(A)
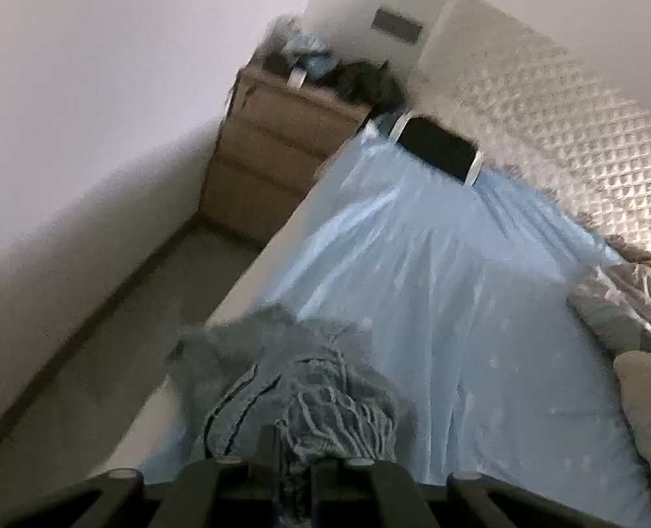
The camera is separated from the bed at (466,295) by 0.93 m.
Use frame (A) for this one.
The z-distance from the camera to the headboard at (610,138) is 1.38 m.
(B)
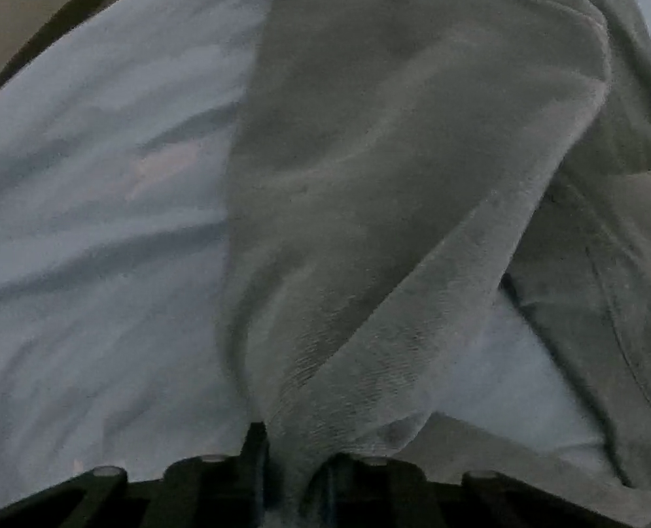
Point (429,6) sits 0.21 m from the camera.
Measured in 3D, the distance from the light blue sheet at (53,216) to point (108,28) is 0.10 m.
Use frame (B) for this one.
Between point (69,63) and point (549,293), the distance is 0.26 m.
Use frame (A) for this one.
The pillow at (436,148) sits 1.36 m from the camera.
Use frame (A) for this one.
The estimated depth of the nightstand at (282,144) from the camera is 1.42 m.
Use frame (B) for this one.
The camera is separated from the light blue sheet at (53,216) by 0.18 m.
